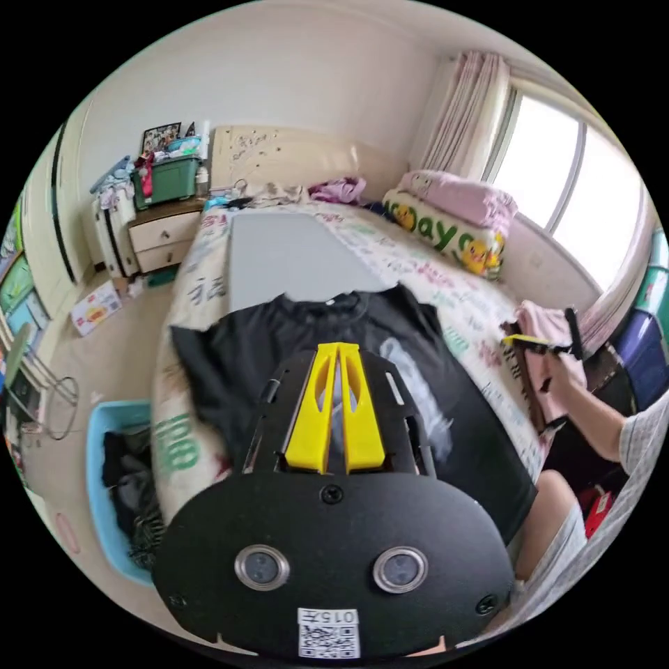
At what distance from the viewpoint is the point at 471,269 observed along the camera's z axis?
1.05 m

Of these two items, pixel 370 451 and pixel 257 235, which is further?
pixel 257 235

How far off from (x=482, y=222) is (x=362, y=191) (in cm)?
114.0

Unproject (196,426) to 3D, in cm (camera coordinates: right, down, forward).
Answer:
(-24.1, 14.7, 26.9)

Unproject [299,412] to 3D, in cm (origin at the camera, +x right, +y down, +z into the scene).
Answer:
(-1.5, 3.0, 7.9)

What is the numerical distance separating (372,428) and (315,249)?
749 millimetres

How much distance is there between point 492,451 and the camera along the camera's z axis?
318 millimetres

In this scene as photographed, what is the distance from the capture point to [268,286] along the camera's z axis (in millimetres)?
498

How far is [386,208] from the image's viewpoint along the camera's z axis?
1369 millimetres

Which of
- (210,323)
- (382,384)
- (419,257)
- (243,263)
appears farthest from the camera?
(419,257)

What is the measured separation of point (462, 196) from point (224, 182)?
1.71 metres

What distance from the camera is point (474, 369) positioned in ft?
1.58

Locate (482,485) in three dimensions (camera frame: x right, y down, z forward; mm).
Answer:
(296, 291, 262)

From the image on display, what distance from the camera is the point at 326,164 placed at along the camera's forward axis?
4.262 feet

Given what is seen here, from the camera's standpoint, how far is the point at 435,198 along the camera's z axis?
1.03 m

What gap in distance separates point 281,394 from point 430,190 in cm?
158.7

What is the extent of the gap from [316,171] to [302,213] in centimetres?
77.5

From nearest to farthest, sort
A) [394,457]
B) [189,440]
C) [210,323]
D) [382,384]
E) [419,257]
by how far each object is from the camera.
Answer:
[394,457], [382,384], [189,440], [210,323], [419,257]

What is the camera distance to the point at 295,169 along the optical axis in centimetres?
125.7

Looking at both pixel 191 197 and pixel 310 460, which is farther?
pixel 191 197

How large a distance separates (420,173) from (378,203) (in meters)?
0.48

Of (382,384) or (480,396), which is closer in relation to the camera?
(382,384)

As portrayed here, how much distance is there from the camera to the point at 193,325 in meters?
0.39
